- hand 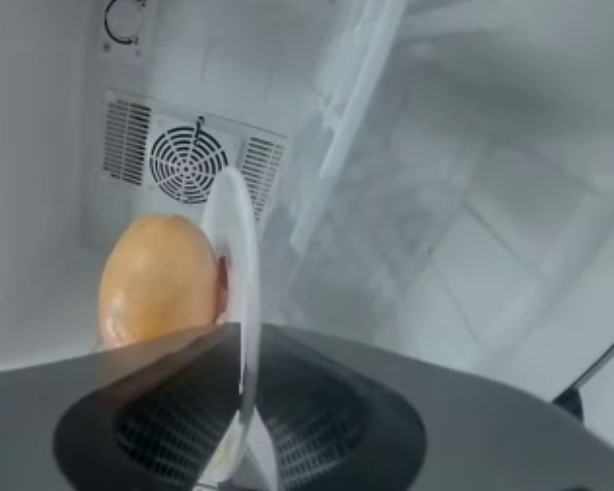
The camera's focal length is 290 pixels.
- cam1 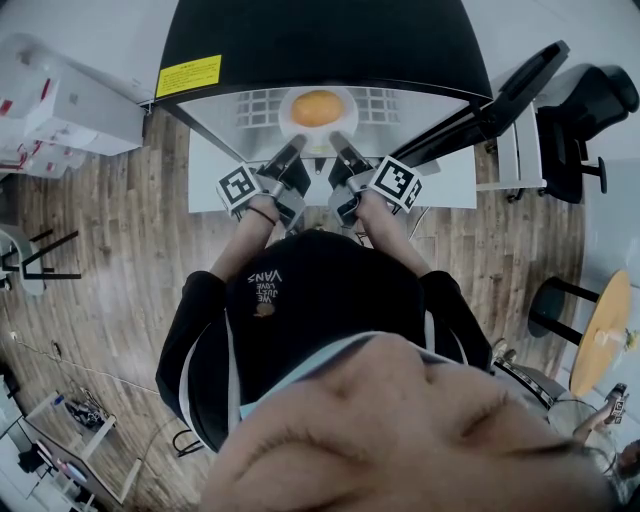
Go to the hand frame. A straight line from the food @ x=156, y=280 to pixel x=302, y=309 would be 26.8 centimetres long.
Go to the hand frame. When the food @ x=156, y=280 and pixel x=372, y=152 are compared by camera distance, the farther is pixel x=372, y=152.
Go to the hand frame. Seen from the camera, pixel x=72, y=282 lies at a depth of 28.6 centimetres.
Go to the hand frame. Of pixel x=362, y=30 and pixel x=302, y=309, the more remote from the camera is pixel x=302, y=309.
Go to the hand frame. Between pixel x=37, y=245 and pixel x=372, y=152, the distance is 35.3 centimetres.
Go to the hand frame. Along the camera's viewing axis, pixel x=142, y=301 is 12.6 centimetres out.
